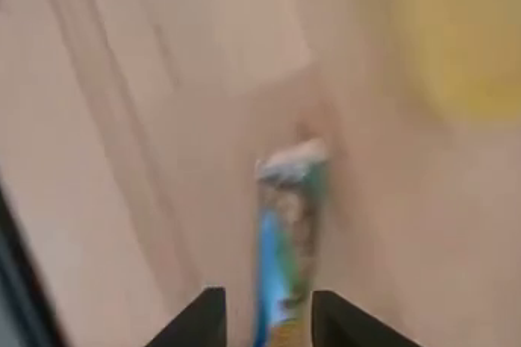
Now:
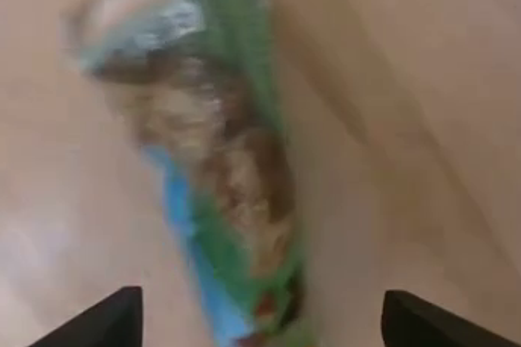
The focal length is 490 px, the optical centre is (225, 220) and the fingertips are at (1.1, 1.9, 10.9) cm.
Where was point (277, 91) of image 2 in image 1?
[318, 204]
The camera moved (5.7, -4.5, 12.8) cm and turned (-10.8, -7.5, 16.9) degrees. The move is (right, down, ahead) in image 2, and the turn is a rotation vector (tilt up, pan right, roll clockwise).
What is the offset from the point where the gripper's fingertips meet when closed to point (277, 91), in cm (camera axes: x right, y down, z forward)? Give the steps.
Match in image 1: (318, 204)
Lens distortion: small
Without the rotation = (318, 204) rotated by (10.8, 7.5, -16.9) degrees = (366, 71)
Shift in x = 366 − 277 = 89 px
Pixels from centre = 366 − 225 = 141 px
Depth = (focal length × move right − pixels from centre × move ahead) ÷ shift = (490 × 5.7 − 141 × 12.8) ÷ 89 = (2793 − 1804.8) ÷ 89 = 988.2 ÷ 89 = 11.1 cm
Right of the camera = (x − centre x) × depth ÷ focal length = (277 − 225) × 11.1 ÷ 490 = 1.2 cm
Down from the camera = (y − centre y) × depth ÷ focal length = (91 − 220) × 11.1 ÷ 490 = -2.9 cm
Offset = (right, down, depth) − fingertips = (1.2, -2.9, 11.1) − (1.1, 1.9, 10.9) = (0.1, -4.8, 0.2) cm
Between the fingers? no
